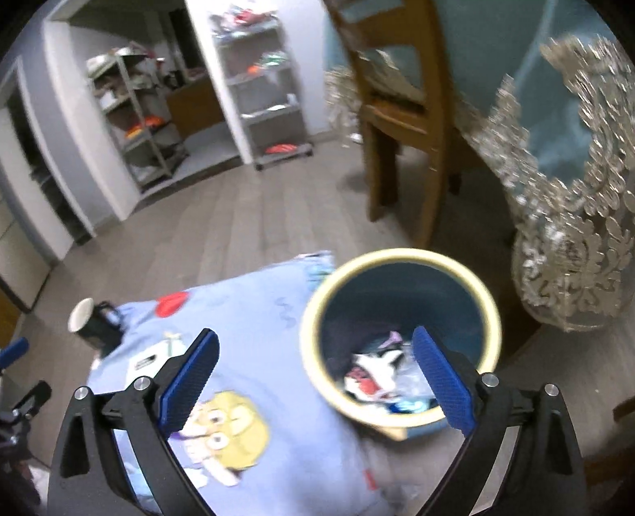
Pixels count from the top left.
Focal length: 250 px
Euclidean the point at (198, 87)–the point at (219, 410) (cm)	347
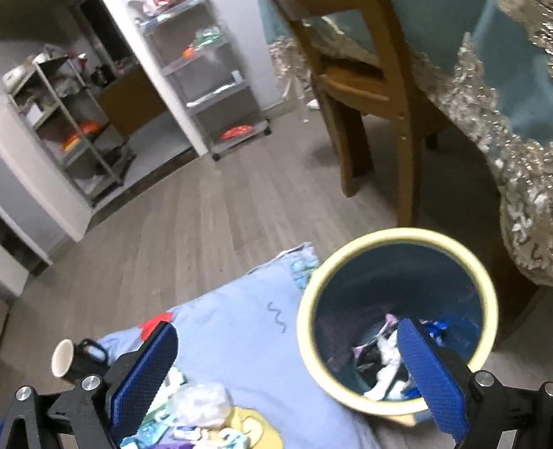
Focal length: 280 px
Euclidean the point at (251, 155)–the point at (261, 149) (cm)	5
